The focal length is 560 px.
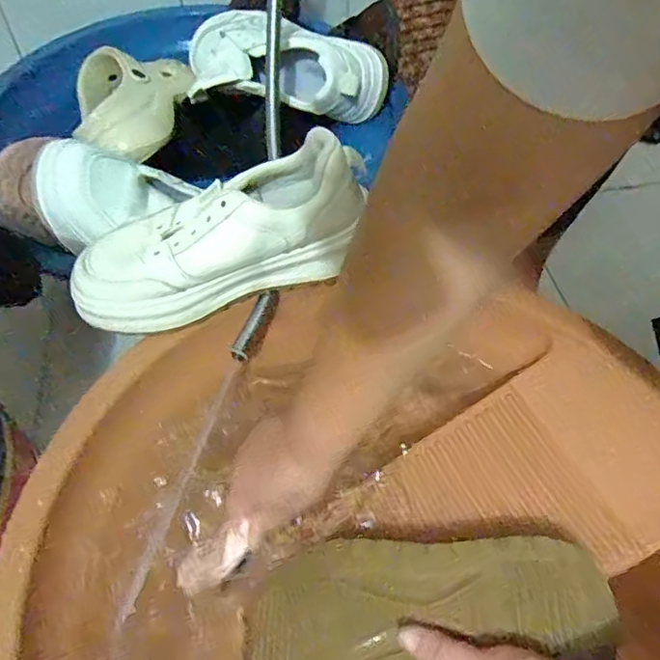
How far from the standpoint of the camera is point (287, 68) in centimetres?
60.7

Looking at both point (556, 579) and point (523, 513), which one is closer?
point (556, 579)

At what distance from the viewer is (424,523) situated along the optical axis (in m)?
0.440

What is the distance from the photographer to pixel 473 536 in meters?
0.425

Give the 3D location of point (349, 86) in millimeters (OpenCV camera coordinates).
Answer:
(20, -251, 576)

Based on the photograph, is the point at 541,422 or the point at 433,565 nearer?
the point at 433,565

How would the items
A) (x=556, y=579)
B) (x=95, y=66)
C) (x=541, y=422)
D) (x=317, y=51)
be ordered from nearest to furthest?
1. (x=556, y=579)
2. (x=541, y=422)
3. (x=317, y=51)
4. (x=95, y=66)

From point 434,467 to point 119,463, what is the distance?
249 millimetres

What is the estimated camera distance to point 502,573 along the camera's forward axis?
364 millimetres

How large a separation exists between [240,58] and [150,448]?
1.362ft

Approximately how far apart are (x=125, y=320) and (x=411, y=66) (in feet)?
1.991

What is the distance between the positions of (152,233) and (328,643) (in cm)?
33.2

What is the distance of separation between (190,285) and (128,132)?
10.69 inches

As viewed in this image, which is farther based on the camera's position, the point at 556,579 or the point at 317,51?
the point at 317,51

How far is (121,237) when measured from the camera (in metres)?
0.449

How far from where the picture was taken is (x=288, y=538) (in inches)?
17.27

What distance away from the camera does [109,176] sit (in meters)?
0.496

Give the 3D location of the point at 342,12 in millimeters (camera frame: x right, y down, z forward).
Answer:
(20, -523, 919)

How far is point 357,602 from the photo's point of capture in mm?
392

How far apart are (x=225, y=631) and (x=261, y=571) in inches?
1.87

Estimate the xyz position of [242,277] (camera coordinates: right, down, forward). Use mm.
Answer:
(-68, -41, 434)

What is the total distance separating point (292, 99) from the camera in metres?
0.597

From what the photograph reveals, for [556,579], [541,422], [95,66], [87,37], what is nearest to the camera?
[556,579]
